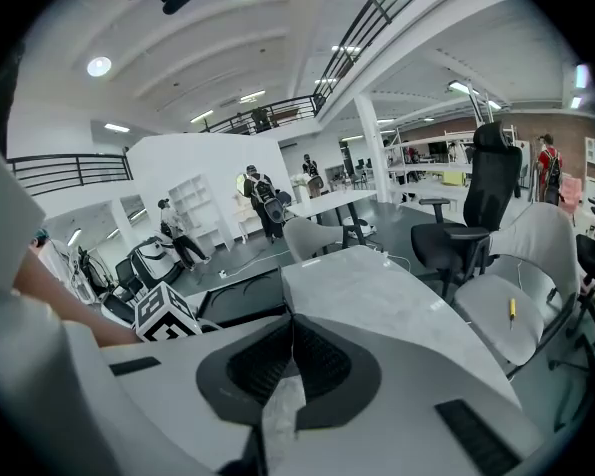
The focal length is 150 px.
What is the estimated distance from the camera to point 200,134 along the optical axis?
2.668 metres

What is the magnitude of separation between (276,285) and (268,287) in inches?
0.88

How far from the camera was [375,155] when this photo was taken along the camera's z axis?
2654mm

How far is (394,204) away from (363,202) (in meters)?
0.788

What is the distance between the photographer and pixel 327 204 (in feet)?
4.023

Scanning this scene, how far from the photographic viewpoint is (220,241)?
3553mm

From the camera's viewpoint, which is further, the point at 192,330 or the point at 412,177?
the point at 412,177

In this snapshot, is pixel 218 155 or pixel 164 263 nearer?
pixel 164 263

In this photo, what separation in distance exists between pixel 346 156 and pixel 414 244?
5.747 metres

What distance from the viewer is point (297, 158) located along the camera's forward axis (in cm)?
519.1

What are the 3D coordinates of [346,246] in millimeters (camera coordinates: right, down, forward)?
(350, 60, 1051)

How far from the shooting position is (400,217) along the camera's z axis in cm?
227.3

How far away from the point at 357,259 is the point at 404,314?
0.772 ft

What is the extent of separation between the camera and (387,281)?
347 mm

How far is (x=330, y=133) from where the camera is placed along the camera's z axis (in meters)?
5.074

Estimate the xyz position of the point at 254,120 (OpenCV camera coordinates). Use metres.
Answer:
(-1.382, -3.874, 4.132)

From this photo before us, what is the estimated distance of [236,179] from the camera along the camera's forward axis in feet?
10.466

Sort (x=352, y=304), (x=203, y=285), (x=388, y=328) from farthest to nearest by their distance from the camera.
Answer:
(x=203, y=285), (x=352, y=304), (x=388, y=328)

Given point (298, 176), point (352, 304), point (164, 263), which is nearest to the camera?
point (352, 304)

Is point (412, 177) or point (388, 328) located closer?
point (388, 328)

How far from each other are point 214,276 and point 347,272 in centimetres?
256.5

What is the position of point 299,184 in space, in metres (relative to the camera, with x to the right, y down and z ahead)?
(0.019, -0.457, 1.247)

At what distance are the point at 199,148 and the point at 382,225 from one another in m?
4.053
